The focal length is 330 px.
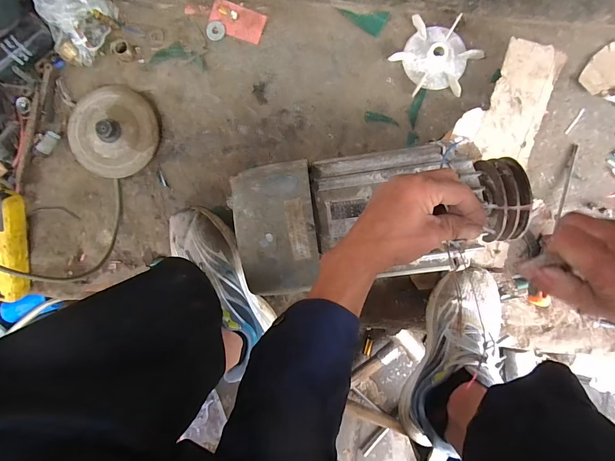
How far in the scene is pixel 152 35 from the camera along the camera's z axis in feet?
1.816

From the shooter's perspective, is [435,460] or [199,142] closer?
[435,460]

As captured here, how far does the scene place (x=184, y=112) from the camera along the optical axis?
0.559 meters

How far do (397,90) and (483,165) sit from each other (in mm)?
200

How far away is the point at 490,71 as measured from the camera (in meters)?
0.534

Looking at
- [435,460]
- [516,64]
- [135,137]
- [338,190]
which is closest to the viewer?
[338,190]

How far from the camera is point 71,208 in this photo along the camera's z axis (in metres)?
0.572

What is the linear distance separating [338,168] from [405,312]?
29.5cm

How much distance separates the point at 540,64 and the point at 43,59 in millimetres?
778

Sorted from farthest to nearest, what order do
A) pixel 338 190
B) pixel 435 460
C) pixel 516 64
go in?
pixel 516 64 → pixel 435 460 → pixel 338 190

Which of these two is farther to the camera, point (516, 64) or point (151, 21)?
point (151, 21)

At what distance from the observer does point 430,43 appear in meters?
0.524

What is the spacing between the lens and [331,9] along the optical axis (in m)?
0.543

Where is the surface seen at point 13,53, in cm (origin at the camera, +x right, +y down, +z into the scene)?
(-45.0, -27.1, 51.1)

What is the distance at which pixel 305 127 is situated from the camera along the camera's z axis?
0.549m

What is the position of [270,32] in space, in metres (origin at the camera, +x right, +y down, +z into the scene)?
(-0.061, -0.324, 0.545)

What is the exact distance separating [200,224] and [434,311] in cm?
37.9

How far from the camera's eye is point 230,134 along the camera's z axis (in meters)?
0.559

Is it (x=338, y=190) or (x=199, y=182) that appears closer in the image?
(x=338, y=190)

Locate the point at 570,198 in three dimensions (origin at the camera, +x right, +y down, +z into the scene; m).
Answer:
(0.414, -0.050, 0.525)

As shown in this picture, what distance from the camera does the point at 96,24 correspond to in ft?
1.808

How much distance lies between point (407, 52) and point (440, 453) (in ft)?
1.905

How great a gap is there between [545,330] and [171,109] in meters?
0.708
